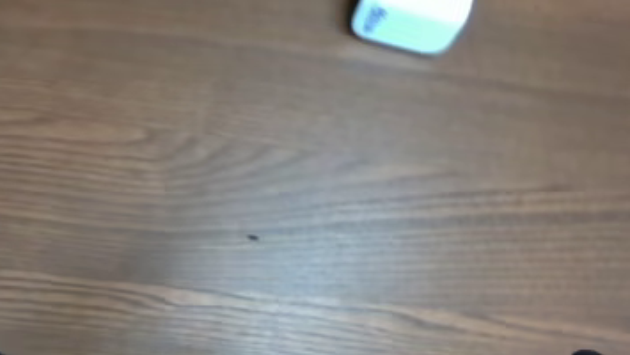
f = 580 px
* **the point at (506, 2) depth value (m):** 0.568
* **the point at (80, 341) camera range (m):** 0.411
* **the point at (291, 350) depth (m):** 0.442
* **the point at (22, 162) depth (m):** 0.433
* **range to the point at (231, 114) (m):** 0.479
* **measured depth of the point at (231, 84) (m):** 0.487
